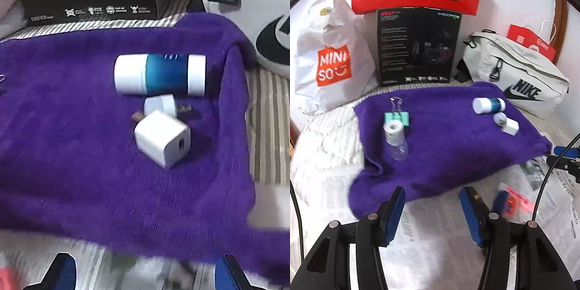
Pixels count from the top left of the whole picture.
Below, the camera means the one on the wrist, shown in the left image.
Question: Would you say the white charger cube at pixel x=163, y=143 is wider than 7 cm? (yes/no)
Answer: no

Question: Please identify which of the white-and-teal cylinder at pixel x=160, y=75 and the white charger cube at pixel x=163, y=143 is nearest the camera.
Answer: the white charger cube

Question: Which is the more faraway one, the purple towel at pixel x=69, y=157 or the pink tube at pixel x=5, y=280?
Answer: the purple towel

